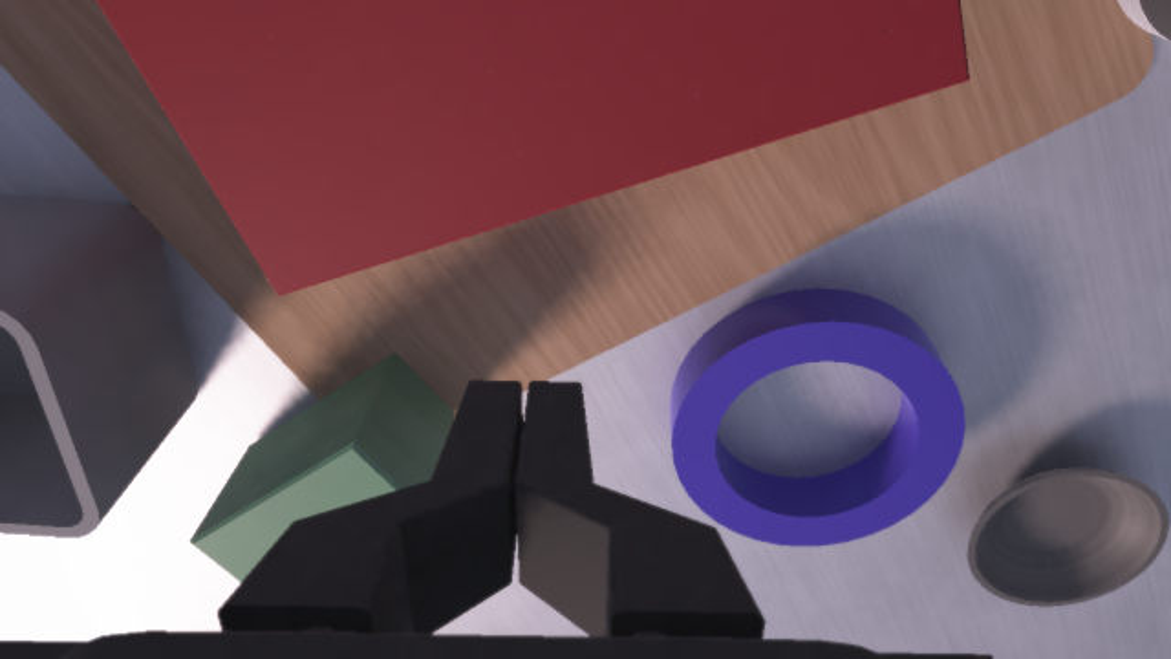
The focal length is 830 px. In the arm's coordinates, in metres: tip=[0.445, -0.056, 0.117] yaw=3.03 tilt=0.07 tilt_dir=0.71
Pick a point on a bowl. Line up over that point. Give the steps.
Bowl: at (1067, 537)
Spot straight below the gripper: (572, 188)
Offset right in the image ≈ 0.214 m
Offset up in the image ≈ -0.173 m
Image right, in the arm's axes = (cos(yaw), sin(yaw)) = (cos(3.03), sin(3.03)) = (-0.994, 0.111)
Image up, in the arm's axes = (-sin(yaw), cos(yaw)) = (-0.111, -0.994)
Move = offset right × image right + offset up × image up = 0.214 × (-0.994, 0.111) + (-0.173) × (-0.111, -0.994) = (-0.194, 0.196) m
Goal = tip + move = (0.445, -0.056) + (-0.194, 0.196) = (0.251, 0.140) m
Distance to move = √((-0.194)² + 0.196²) = 0.276 m
Already lined up (within 0.02 m)? 0.276 ≥ 0.02, so no
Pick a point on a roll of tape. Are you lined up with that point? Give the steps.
Roll of tape: at (842, 491)
Spot straight below the gripper: (572, 188)
Offset right in the image ≈ 0.110 m
Offset up in the image ≈ -0.146 m
Image right, in the arm's axes = (cos(yaw), sin(yaw)) = (cos(3.03), sin(3.03)) = (-0.994, 0.111)
Image up, in the arm's axes = (-sin(yaw), cos(yaw)) = (-0.111, -0.994)
Move = offset right × image right + offset up × image up = 0.110 × (-0.994, 0.111) + (-0.146) × (-0.111, -0.994) = (-0.093, 0.157) m
Goal = tip + move = (0.445, -0.056) + (-0.093, 0.157) = (0.352, 0.101) m
Distance to move = √((-0.093)² + 0.157²) = 0.182 m
Lined up (within 0.02 m)? 0.182 ≥ 0.02, so no
